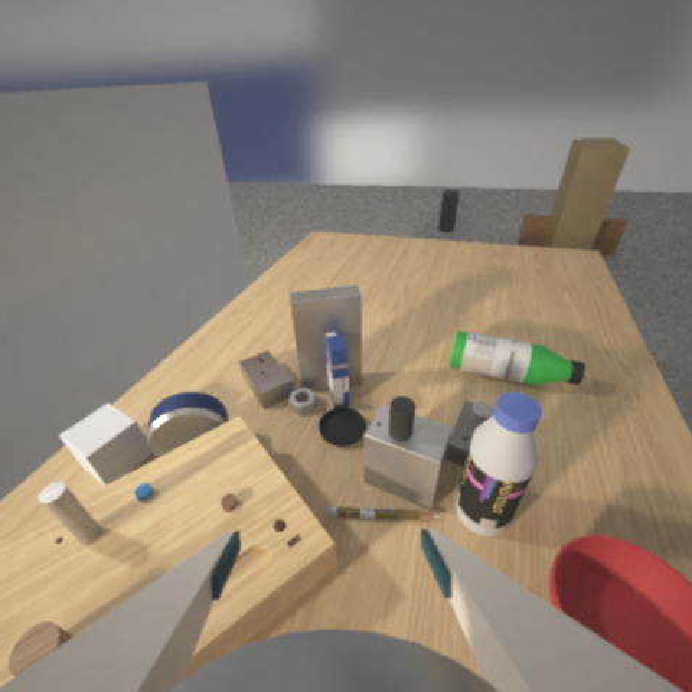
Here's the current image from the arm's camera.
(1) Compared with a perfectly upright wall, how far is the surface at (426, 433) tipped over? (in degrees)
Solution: 90°
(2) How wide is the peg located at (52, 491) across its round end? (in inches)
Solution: 0.7 inches
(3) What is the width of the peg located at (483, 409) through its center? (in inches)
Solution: 0.9 inches
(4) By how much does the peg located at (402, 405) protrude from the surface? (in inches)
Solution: 1.4 inches
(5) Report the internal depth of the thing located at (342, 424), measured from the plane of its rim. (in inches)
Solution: 0.3 inches
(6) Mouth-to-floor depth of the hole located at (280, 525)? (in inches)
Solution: 0.7 inches
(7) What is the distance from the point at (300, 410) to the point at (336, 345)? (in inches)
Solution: 4.0 inches
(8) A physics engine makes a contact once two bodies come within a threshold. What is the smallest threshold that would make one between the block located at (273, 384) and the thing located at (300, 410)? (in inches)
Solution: 0.3 inches
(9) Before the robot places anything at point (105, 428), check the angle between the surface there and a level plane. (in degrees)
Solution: 0°
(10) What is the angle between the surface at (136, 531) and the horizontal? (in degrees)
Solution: 0°
